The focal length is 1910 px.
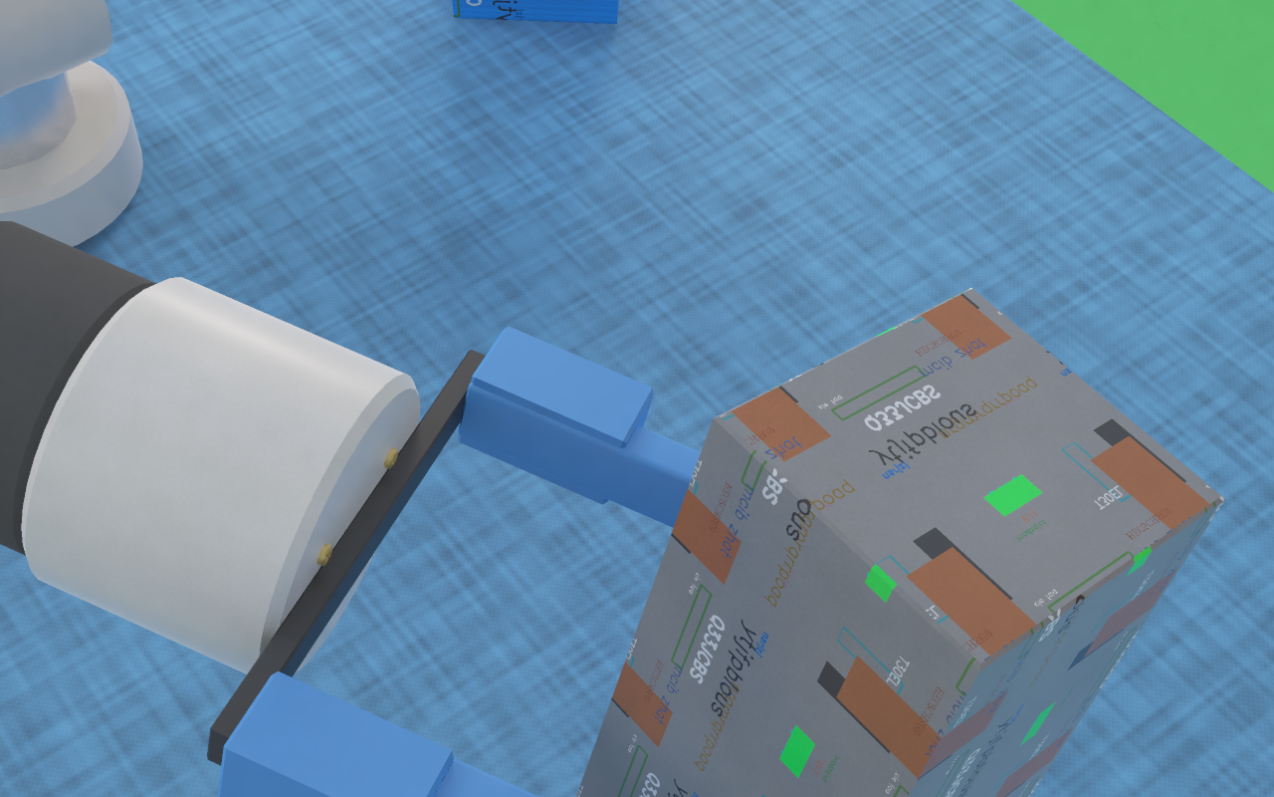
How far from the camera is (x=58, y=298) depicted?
42.4cm

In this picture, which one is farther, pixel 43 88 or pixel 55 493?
pixel 43 88

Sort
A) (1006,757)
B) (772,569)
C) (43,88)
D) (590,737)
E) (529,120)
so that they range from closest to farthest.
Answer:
(772,569) → (1006,757) → (590,737) → (43,88) → (529,120)

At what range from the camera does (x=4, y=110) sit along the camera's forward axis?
72.8 cm

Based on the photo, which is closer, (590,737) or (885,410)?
(885,410)

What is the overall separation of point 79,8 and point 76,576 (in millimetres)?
351

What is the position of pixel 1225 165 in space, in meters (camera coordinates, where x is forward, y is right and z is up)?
(0.803, 0.248, 0.098)

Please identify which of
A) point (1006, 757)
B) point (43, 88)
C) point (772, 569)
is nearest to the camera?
point (772, 569)

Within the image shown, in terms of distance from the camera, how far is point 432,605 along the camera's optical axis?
0.662 m

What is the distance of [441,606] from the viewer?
2.170ft

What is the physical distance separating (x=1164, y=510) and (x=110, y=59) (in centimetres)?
60.6

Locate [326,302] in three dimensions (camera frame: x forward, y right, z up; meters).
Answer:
(0.751, -0.122, 0.038)

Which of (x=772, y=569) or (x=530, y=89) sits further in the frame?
(x=530, y=89)

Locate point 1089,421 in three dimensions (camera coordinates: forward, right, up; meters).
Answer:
(0.379, 0.090, -0.005)

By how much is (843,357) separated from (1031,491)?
45mm

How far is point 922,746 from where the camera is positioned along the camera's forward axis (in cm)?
34.5

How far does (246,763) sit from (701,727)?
92 millimetres

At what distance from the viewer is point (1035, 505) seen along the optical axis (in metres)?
0.358

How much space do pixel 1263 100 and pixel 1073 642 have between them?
1.642 metres

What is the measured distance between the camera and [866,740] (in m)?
0.357

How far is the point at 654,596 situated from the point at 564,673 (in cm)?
26.0

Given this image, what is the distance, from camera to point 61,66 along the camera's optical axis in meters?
0.727

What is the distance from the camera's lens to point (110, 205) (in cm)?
76.8
